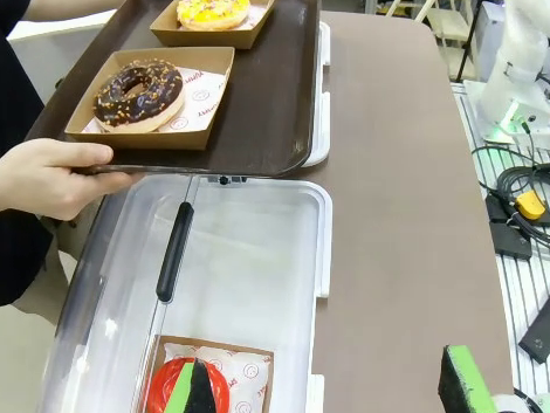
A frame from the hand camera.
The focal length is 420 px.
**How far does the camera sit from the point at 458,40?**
73.6 inches, roughly.

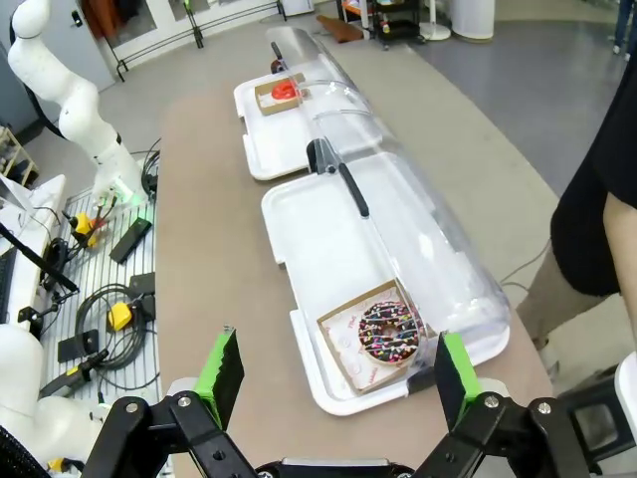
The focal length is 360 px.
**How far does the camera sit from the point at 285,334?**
22.4 inches, roughly.

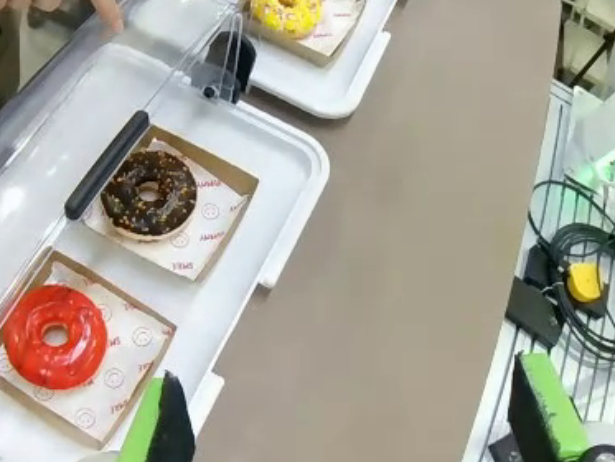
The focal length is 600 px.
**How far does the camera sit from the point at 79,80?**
18.8 inches, roughly.

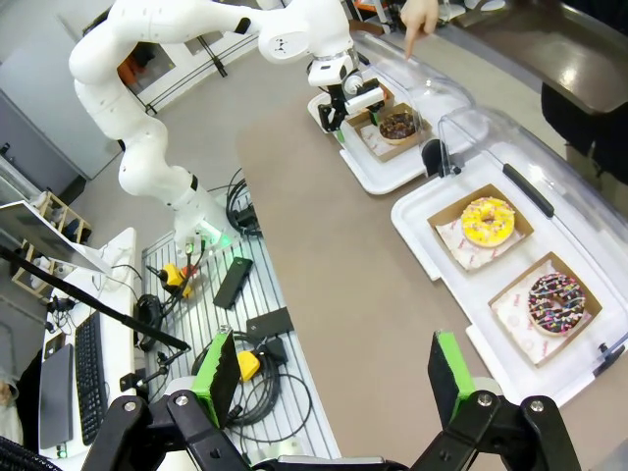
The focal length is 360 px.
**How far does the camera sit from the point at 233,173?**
99.1 inches, roughly.

